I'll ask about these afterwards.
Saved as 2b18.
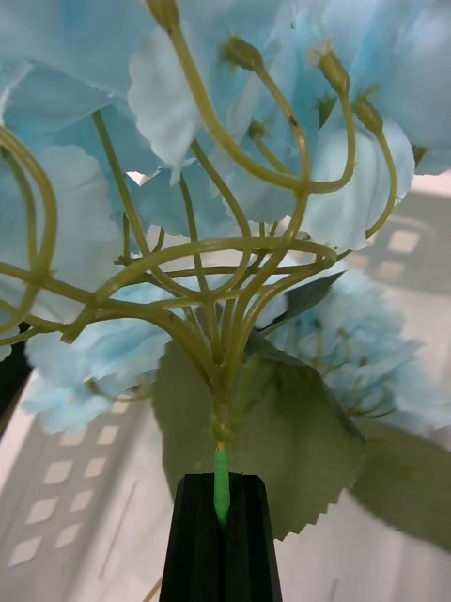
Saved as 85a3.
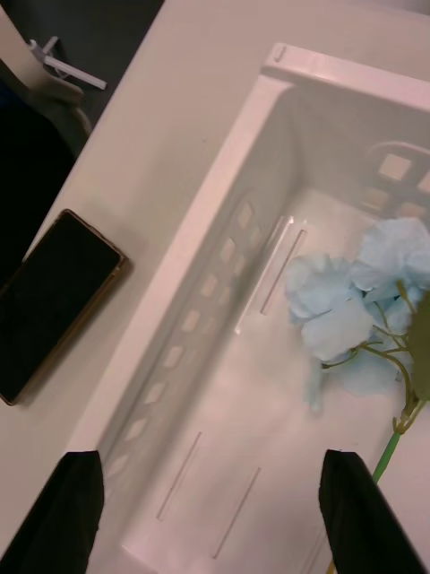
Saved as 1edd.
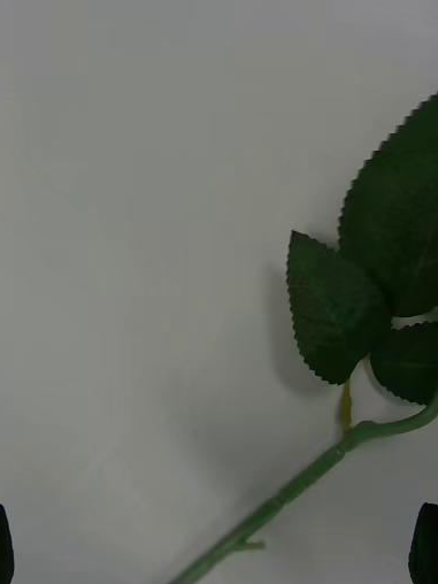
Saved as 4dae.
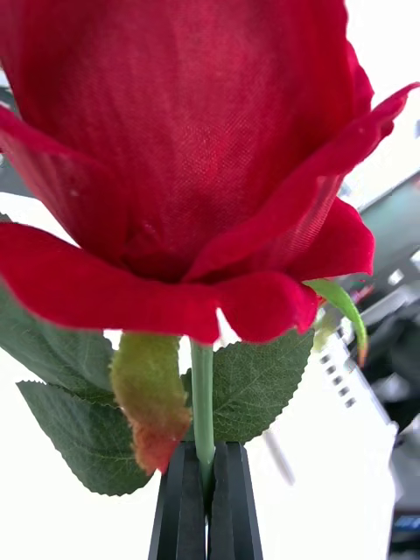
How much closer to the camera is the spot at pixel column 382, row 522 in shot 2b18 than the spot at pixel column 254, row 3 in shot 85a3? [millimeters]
90
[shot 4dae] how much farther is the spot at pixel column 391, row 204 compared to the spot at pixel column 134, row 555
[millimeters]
3324
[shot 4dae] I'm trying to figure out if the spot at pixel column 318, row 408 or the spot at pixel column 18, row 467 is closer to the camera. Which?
spot at pixel column 18, row 467
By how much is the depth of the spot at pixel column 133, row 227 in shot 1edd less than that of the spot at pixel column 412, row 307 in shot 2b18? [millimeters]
102
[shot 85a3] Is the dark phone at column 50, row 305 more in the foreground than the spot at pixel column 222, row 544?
no
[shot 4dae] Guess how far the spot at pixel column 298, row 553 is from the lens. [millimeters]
469
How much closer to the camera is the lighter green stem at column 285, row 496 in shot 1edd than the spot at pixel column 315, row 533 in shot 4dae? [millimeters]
352
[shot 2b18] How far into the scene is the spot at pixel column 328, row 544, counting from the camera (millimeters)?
253
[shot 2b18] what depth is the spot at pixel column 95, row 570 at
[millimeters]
283
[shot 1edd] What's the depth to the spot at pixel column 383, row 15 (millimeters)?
175
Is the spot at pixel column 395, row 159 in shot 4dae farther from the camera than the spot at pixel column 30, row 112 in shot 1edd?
yes
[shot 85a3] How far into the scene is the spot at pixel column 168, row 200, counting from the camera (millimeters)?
324
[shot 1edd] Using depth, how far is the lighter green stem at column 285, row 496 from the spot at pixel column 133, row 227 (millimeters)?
119
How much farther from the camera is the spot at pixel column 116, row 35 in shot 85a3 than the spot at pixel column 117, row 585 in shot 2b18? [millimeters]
1170
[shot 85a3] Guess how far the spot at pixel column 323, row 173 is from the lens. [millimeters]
268
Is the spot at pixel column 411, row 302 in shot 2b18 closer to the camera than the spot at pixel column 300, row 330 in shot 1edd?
no
